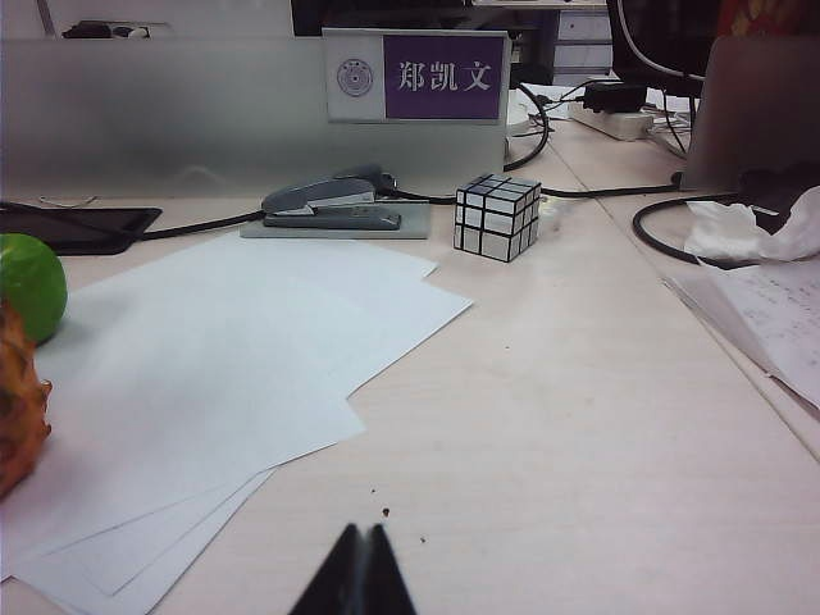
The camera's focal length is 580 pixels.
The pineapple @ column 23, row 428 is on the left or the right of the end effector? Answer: left
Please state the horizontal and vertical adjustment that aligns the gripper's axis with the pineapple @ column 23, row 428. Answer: 0.186 m left and 0.118 m down
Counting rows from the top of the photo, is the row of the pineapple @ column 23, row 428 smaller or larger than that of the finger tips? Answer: smaller
